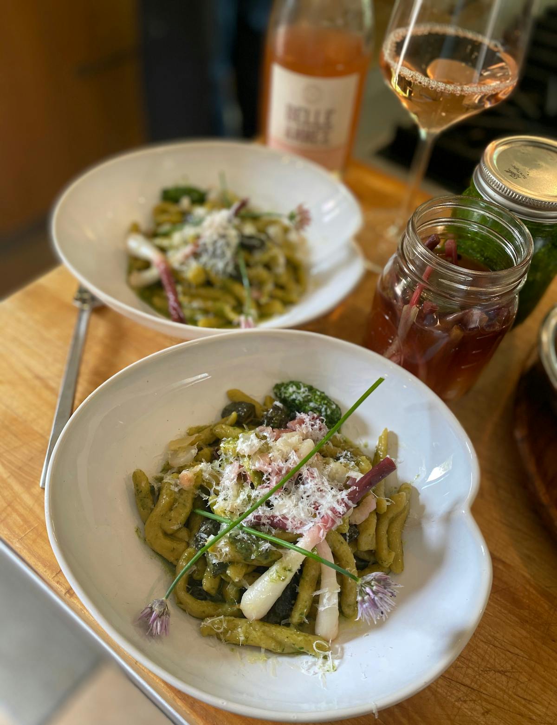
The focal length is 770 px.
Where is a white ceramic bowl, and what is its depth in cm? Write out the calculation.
Position in the image: (201, 165)
Endpoints: (53, 217), (359, 224)
Size in pixels = sqrt((359 - 53)**2 + (224 - 217)**2) = 306 px
True size ~ 22.9 cm
Distance = focal length * true size / size in pixels = 770 * 22.9 / 306 = 57.6 cm
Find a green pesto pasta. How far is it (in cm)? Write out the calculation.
Position in the image: (248, 557)
Endpoints: (168, 444), (357, 593)
Size in pixels = sqrt((357 - 168)**2 + (593 - 444)**2) = 241 px
True size ~ 12.1 cm
Distance = focal length * true size / size in pixels = 770 * 12.1 / 241 = 38.7 cm
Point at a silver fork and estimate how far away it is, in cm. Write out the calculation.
Position in the image: (69, 370)
Endpoints: (42, 488), (88, 291)
Size in pixels = sqrt((88 - 42)**2 + (488 - 291)**2) = 202 px
True size ~ 12.8 cm
Distance = focal length * true size / size in pixels = 770 * 12.8 / 202 = 48.8 cm
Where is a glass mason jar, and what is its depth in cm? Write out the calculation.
Position in the image: (450, 291)
Endpoints: (417, 376), (485, 202)
Size in pixels = sqrt((485 - 417)**2 + (376 - 202)**2) = 187 px
True size ~ 10.3 cm
Distance = focal length * true size / size in pixels = 770 * 10.3 / 187 = 42.4 cm
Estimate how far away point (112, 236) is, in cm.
55.4
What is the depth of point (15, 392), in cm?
47.3
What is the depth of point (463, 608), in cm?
36.2
